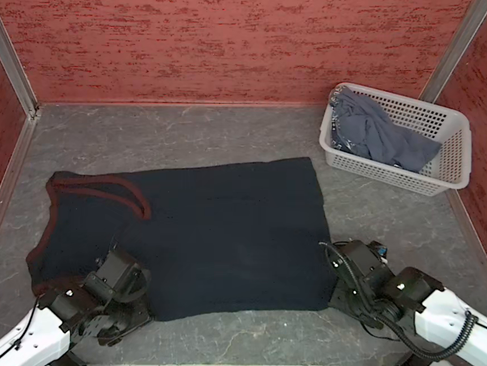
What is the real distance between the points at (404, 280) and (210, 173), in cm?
56.7
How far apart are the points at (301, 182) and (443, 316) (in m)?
0.55
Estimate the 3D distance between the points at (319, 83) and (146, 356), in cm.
85.1
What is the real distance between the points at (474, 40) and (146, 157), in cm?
91.0
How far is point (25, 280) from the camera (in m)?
0.89
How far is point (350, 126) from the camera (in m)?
1.04
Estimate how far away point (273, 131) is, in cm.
118.8
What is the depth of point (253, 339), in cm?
82.4
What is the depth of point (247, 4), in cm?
100.3
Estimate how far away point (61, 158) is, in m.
1.11
